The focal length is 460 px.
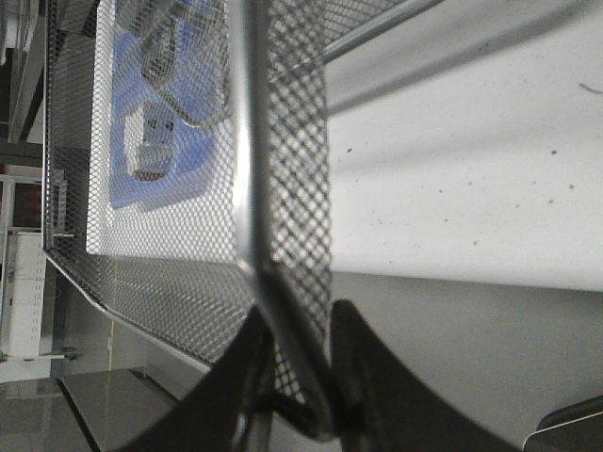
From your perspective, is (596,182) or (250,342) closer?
(250,342)

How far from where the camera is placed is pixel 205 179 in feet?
0.727

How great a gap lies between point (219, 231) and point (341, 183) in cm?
6.3

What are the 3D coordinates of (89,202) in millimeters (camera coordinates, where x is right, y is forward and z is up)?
(-136, 304, 8)

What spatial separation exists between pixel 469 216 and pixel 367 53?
90 mm

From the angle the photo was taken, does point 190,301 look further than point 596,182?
Yes

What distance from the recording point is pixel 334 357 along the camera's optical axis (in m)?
0.095

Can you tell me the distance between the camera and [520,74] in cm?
15.3

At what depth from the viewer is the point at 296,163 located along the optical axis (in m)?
0.102

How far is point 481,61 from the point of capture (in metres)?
0.165

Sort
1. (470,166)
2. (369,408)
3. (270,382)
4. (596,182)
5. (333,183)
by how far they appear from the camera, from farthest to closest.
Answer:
1. (333,183)
2. (470,166)
3. (596,182)
4. (270,382)
5. (369,408)

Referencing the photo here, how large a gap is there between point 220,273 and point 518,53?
14.2 centimetres

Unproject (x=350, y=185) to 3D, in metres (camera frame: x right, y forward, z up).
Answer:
(0.024, 0.219, 0.014)

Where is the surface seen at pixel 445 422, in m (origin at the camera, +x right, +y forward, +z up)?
(0.021, 0.066, -0.029)

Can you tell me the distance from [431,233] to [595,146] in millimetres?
64

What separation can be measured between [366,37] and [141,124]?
0.133m

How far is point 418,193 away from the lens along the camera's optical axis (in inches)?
7.33

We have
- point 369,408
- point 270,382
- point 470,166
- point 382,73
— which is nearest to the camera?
point 369,408

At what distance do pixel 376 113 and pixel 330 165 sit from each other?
37mm

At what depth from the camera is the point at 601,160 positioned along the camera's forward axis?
134 millimetres

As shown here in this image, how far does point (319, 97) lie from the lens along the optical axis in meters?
0.114

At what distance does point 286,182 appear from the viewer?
99 millimetres
